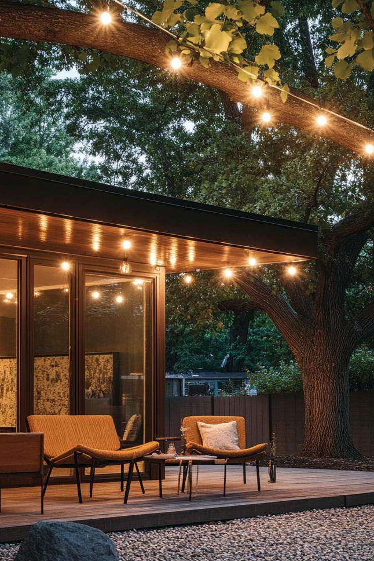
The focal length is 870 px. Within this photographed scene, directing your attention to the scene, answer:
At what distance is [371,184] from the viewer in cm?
1156

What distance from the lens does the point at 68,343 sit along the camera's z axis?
30.6ft

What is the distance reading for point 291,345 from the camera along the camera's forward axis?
44.9ft

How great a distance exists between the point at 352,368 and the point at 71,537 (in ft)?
39.5

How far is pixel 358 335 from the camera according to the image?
44.0 feet

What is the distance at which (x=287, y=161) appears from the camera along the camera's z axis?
1275 centimetres

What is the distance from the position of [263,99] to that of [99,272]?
4.04 metres

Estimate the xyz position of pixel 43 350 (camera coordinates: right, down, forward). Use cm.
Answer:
(-151, 74, 913)

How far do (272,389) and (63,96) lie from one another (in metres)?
7.30

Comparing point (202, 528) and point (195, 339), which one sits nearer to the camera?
point (202, 528)

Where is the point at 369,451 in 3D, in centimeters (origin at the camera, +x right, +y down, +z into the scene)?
(317, 296, 1527)

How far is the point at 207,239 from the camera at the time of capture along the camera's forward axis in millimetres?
8612

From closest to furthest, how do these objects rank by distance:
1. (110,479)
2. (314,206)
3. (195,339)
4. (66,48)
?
1. (66,48)
2. (110,479)
3. (314,206)
4. (195,339)

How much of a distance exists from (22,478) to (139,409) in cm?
293

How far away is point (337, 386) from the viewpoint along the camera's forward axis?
1344 centimetres

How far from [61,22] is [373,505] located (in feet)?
17.8

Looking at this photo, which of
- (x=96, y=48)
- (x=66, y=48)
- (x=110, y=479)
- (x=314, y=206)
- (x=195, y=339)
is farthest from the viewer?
(x=195, y=339)

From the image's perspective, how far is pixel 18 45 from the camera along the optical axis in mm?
8521

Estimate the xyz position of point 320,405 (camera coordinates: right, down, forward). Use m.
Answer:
(2.04, 1.90, 13.41)

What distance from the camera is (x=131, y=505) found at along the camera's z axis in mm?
7318

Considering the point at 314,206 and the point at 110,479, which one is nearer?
the point at 110,479

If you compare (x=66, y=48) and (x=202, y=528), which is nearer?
(x=202, y=528)

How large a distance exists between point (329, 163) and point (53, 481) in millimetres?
5656
